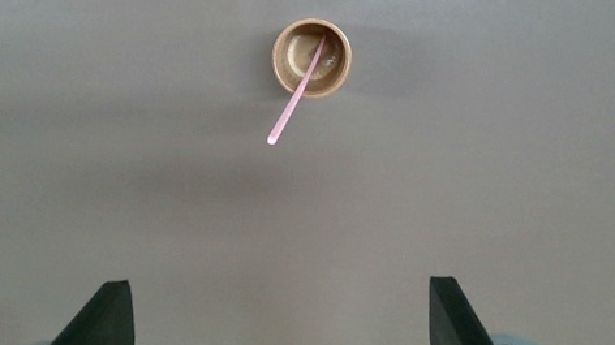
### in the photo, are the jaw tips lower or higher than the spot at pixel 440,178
lower

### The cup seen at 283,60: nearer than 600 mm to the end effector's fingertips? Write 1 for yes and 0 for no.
1

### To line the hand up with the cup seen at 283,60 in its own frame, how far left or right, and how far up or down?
left by 20 mm, up by 61 mm

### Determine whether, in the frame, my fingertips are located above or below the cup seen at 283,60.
below

